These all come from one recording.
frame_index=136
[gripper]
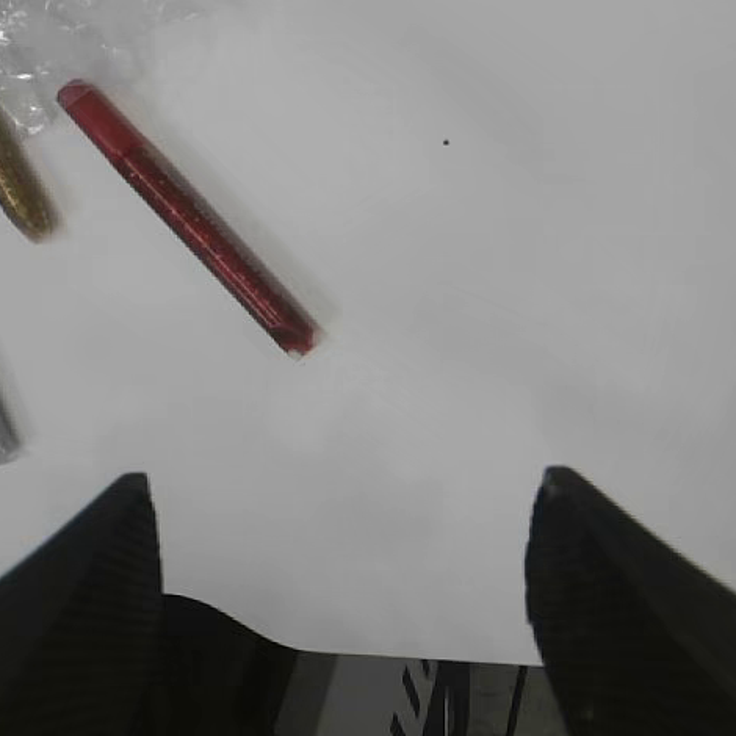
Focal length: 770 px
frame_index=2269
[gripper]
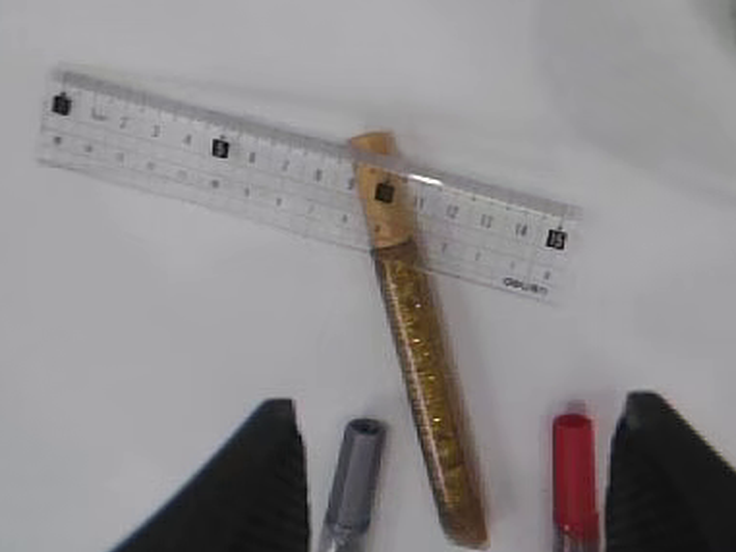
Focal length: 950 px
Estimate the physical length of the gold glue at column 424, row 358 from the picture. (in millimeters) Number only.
126

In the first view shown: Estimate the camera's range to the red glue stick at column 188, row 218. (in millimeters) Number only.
281

